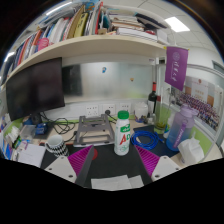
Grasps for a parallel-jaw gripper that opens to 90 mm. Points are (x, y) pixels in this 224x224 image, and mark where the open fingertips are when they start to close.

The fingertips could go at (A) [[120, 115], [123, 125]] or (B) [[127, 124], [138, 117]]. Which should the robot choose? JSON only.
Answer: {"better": "A", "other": "slips"}

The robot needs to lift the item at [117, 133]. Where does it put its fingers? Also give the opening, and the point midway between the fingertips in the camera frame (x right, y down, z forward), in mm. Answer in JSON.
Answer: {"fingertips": [[114, 118], [131, 122]], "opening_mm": 67, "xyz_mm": [36, 32, 310]}

